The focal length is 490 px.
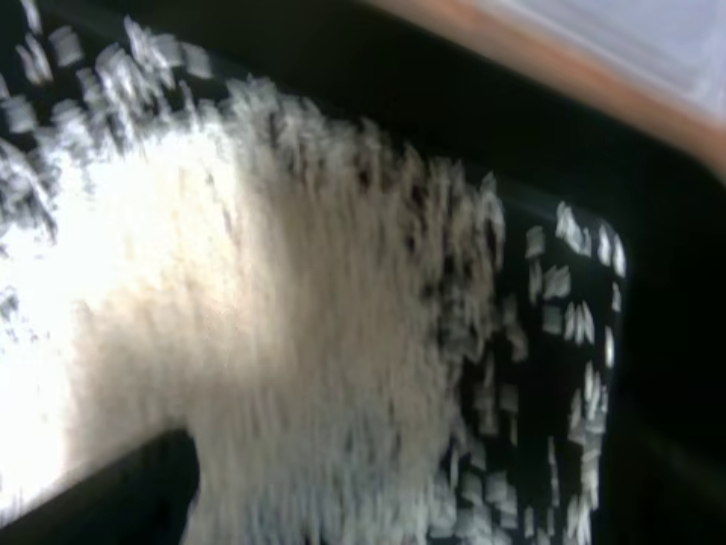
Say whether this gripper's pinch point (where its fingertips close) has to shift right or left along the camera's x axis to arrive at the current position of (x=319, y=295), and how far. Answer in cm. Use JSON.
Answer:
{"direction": "left", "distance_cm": 1.8}

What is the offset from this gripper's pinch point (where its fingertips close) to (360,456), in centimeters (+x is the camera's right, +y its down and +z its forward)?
(-0.7, 1.4, 3.4)

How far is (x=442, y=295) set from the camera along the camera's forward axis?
145 millimetres

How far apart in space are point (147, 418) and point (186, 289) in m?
0.03

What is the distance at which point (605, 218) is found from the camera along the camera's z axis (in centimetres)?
16.3

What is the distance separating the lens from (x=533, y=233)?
0.16m

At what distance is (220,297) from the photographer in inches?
5.24

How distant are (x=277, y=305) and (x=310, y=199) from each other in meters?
0.03

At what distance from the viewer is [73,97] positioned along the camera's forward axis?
0.14 meters

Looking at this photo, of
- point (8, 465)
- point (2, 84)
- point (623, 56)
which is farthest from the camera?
point (623, 56)

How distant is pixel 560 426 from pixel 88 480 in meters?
0.12

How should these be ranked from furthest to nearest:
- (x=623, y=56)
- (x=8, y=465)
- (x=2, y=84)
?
(x=623, y=56) → (x=2, y=84) → (x=8, y=465)

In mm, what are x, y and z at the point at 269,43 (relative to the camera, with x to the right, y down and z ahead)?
(-29, -71, 155)

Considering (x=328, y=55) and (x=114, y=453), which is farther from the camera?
(x=328, y=55)

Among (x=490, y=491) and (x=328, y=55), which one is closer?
(x=490, y=491)

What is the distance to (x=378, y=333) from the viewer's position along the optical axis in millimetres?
138

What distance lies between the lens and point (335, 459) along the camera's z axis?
0.419 feet

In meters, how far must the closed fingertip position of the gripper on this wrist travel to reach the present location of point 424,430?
0.04

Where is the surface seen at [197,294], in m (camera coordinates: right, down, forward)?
(-0.043, 0.006, 0.132)

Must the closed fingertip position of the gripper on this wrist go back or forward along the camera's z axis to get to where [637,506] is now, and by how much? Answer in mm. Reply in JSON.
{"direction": "back", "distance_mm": 23}

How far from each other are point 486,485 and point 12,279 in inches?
5.20

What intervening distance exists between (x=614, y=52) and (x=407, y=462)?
0.558ft

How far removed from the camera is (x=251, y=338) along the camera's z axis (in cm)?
13.2

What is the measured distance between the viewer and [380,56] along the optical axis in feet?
0.53

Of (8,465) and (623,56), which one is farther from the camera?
(623,56)

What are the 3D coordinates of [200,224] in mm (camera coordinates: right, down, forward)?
(-44, -13, 137)

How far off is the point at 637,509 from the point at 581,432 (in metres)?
0.07
